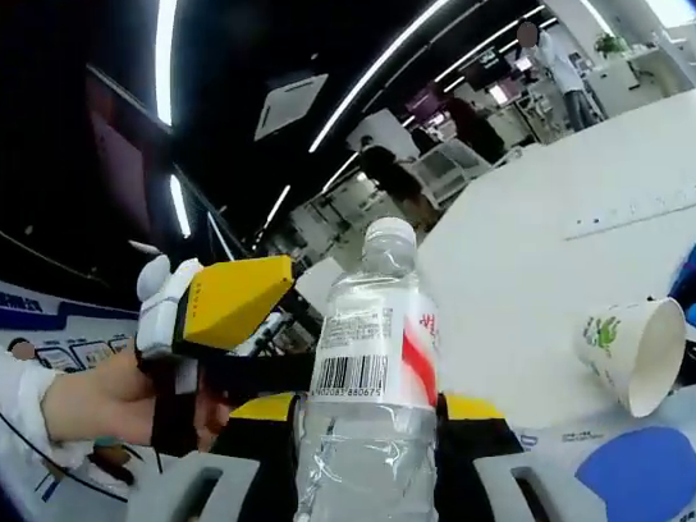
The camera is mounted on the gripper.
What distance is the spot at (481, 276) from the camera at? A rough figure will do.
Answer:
about 0.4 meters
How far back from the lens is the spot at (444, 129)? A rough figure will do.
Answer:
about 3.0 meters
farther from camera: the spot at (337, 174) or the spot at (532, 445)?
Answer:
the spot at (337, 174)
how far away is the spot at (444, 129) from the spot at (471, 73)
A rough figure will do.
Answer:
about 0.9 meters
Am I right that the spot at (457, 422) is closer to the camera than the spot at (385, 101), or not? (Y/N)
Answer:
Y
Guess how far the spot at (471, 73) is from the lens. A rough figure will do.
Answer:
about 2.3 meters
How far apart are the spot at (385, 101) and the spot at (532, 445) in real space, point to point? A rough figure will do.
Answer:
about 5.8 meters
